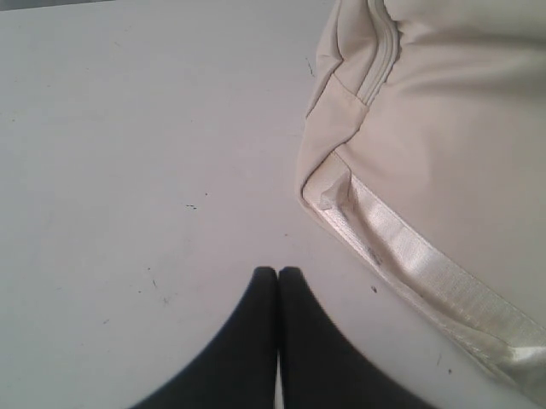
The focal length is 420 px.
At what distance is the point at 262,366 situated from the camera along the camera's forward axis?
0.231ft

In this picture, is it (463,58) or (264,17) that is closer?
(463,58)

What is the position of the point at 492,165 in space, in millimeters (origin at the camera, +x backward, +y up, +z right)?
(-215, 10, 113)

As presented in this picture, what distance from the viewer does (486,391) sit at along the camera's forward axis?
217 millimetres

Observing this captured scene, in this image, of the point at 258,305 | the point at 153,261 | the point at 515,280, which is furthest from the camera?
the point at 153,261

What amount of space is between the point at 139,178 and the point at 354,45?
7.94 inches

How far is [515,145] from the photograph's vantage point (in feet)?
0.682

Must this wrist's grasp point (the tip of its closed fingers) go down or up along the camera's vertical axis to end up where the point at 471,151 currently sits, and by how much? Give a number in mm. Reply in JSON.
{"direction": "up", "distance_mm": 50}

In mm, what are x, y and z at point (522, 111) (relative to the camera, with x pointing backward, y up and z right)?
(-203, 36, 120)

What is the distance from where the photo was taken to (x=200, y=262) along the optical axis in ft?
0.941

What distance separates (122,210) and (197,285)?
9.7cm

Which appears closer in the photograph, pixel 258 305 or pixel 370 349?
pixel 258 305

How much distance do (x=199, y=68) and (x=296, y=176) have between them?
0.228m

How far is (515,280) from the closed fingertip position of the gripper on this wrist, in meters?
0.147

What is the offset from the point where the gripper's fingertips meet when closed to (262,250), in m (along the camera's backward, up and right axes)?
(-0.172, -0.013, -0.008)

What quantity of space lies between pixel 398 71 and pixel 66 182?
27.6 cm

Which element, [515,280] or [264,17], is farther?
[264,17]

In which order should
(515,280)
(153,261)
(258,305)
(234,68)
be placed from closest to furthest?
(258,305)
(515,280)
(153,261)
(234,68)

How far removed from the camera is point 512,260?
20.7 centimetres

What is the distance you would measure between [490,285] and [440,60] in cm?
12.2

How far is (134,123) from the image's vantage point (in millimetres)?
415

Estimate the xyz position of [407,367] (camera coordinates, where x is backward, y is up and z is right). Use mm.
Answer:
(-228, -98, 73)

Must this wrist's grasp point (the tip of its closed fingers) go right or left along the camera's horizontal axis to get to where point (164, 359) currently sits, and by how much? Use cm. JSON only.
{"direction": "left", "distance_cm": 6.2}

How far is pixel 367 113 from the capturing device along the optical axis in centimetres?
29.5

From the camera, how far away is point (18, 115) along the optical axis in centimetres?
43.8

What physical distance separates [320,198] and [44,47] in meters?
0.464

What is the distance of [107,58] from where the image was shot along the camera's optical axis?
0.523 meters
